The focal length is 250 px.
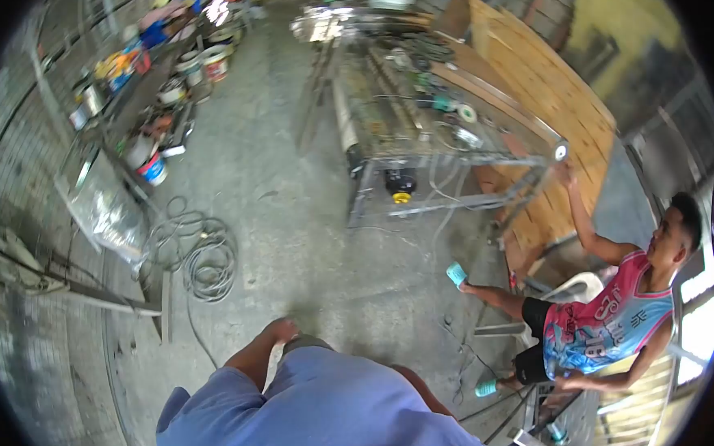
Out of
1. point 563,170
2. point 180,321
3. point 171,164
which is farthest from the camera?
point 171,164

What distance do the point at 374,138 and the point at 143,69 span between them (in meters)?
1.505

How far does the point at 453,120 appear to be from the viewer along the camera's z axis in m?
1.011

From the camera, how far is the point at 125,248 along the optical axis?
41.73 inches

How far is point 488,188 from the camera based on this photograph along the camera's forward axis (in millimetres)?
1859

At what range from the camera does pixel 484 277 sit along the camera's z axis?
1.537m

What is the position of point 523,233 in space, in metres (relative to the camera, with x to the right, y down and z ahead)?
(1.207, 0.075, 1.524)

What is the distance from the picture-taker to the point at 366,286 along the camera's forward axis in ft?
4.669

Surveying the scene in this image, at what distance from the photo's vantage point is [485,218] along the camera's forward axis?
1.706 meters

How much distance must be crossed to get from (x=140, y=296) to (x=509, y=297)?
210.1 cm

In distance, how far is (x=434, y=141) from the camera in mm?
916

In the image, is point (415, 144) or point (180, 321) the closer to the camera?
point (415, 144)

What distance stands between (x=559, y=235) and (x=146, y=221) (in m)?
2.756

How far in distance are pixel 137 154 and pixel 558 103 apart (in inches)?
118.00

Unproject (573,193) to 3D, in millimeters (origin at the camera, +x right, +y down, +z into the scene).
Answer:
(829, -114, 682)

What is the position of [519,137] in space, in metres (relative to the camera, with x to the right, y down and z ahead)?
(0.881, -0.461, 1.092)

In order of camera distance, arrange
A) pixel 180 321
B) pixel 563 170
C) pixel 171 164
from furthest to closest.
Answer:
pixel 171 164, pixel 180 321, pixel 563 170

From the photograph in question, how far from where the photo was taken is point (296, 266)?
1.382m

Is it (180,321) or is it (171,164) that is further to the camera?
(171,164)

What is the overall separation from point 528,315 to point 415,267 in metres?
0.770

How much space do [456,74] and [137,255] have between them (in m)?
2.223

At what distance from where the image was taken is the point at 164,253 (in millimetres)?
1250
